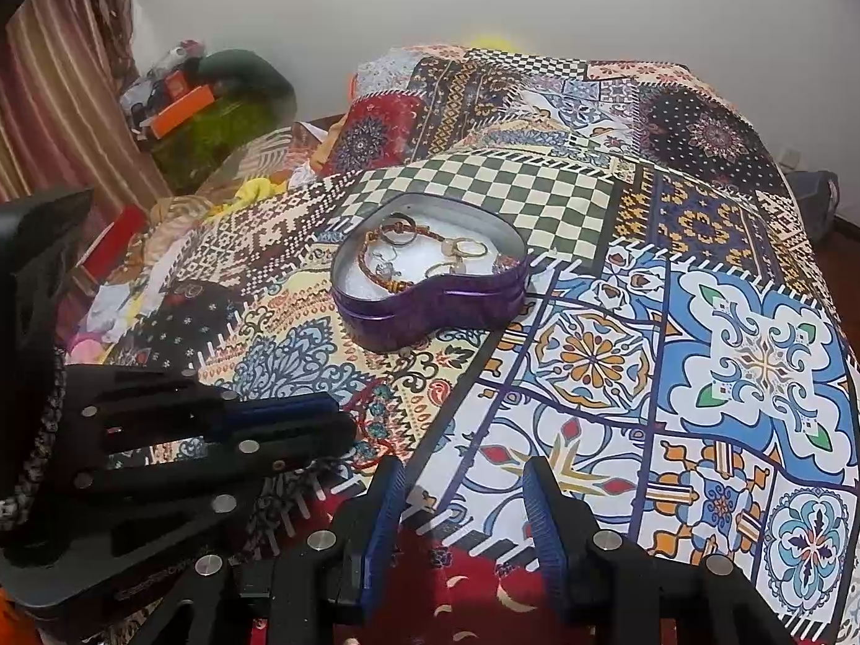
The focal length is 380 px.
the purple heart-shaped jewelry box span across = 99 millimeters
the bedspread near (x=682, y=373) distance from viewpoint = 165 millimeters
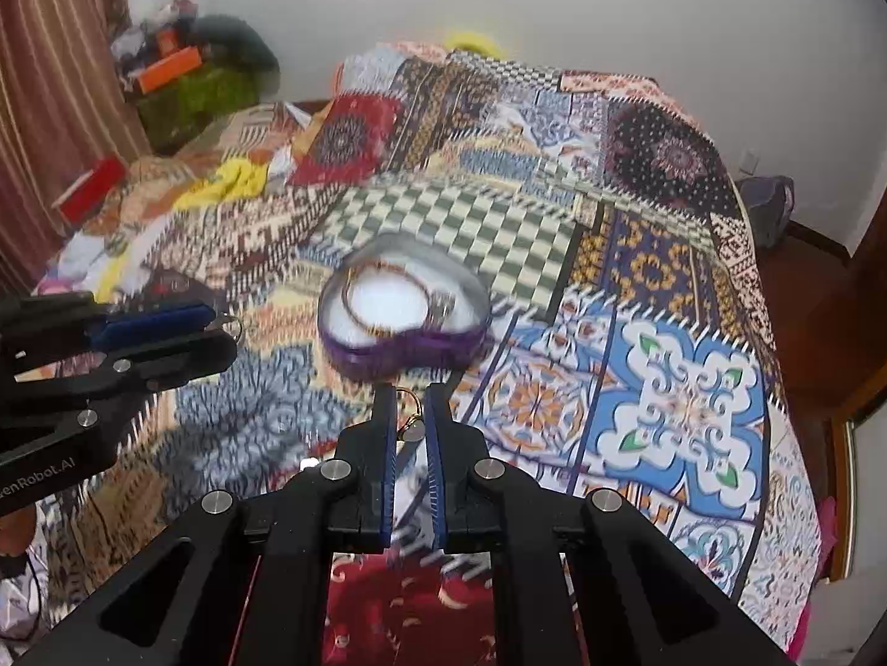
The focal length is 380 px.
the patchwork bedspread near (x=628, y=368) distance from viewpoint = 207 millimeters
